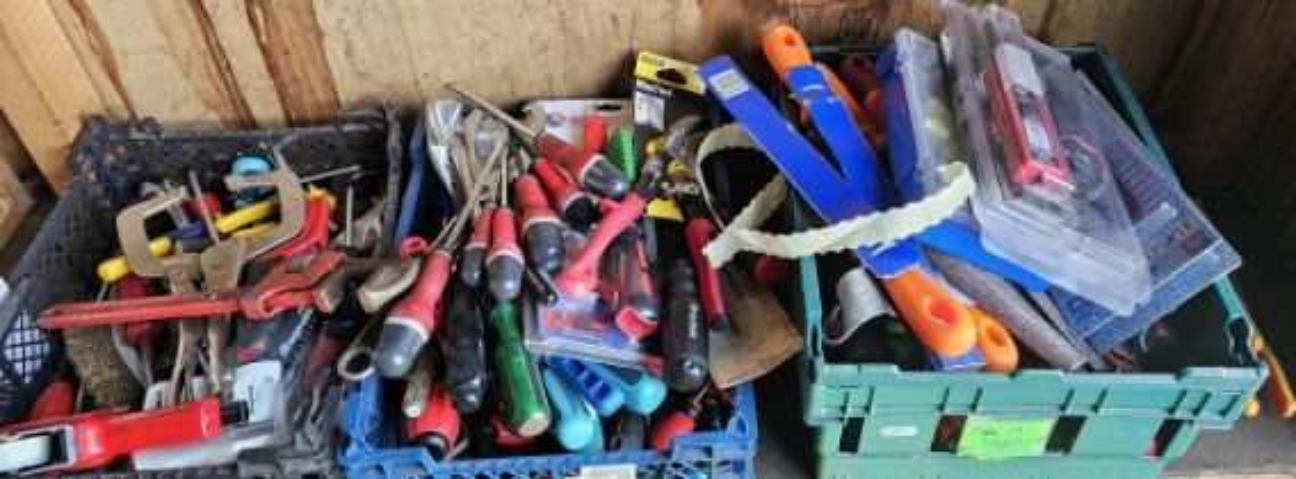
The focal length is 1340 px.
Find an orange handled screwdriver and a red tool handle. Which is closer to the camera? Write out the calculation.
Orange handled screwdriver: at (560, 151), depth ≈ 143.0 cm
Red tool handle: at (140, 309), depth ≈ 128.6 cm
Compare the depths: 128.6 < 143.0
Answer: red tool handle
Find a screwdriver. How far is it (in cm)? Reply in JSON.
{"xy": [423, 299], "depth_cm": 125.7}
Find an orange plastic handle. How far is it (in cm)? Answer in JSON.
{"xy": [932, 313], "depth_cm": 120.1}
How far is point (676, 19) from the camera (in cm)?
151.2
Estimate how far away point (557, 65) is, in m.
1.55
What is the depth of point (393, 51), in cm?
152.1
